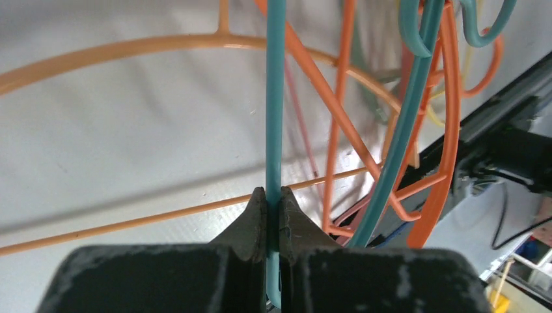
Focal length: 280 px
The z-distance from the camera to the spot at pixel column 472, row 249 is 58.9 cm.
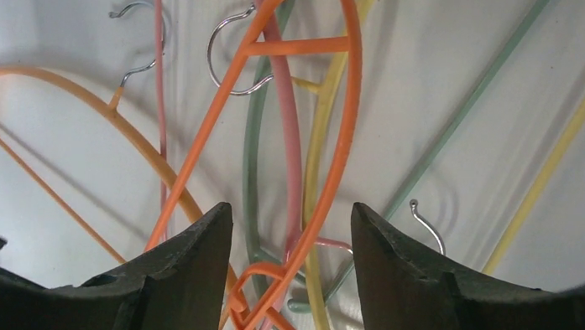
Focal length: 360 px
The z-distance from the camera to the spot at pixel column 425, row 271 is 7.9 cm.
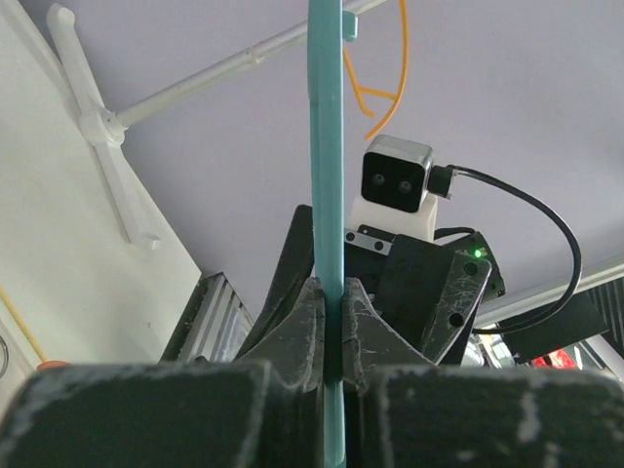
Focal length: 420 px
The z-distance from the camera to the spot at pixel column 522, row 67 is 65.2 cm.
